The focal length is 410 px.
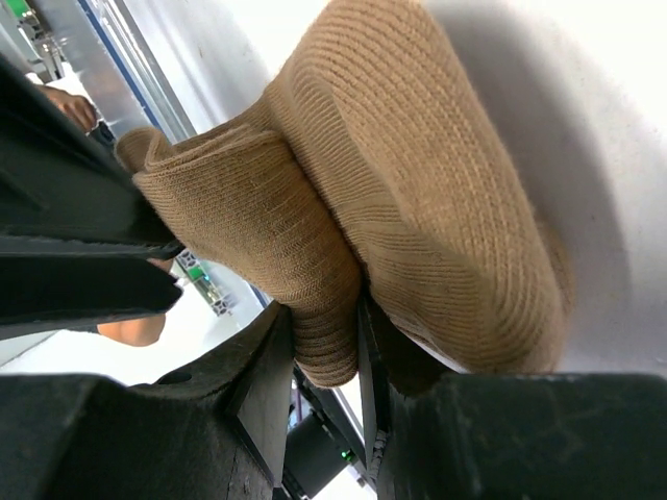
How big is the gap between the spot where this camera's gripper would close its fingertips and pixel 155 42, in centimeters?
16.1

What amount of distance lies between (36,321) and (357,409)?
0.254 metres

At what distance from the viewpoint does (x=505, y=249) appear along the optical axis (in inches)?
2.74

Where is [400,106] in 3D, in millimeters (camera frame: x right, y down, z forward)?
(10, -23, 67)

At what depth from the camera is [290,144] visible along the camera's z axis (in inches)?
4.68

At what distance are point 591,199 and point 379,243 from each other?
55 millimetres

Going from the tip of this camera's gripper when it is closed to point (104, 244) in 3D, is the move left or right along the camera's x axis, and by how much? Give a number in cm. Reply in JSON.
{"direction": "left", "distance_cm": 5.8}

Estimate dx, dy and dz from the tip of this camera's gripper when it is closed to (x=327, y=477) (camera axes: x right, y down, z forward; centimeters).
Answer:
(-0.9, 20.5, 24.8)

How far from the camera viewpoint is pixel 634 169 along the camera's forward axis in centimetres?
5.5

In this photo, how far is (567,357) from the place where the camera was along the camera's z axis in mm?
88

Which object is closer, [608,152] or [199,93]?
[608,152]

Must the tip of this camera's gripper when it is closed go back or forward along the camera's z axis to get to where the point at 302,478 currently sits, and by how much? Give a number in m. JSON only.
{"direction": "forward", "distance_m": 0.231}

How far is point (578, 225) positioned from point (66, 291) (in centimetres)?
14.6

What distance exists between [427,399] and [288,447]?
0.397 meters

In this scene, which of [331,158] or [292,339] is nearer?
[331,158]

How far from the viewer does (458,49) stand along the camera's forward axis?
0.219 ft

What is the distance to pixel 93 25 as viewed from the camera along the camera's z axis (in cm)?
26.6

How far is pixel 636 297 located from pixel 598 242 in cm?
1.1

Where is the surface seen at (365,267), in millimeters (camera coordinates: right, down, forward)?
(8, 6, 133)

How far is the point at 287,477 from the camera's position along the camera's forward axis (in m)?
0.378

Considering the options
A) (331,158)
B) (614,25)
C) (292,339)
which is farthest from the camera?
(292,339)

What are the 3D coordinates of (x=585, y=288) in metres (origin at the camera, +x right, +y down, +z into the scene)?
(0.044, 0.007, 0.073)

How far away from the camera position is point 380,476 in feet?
0.230

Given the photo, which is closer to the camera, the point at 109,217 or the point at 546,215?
the point at 546,215

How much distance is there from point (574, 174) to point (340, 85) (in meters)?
0.042

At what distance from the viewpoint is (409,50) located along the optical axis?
0.061m

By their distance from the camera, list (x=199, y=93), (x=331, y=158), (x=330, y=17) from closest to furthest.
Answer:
(x=330, y=17)
(x=331, y=158)
(x=199, y=93)
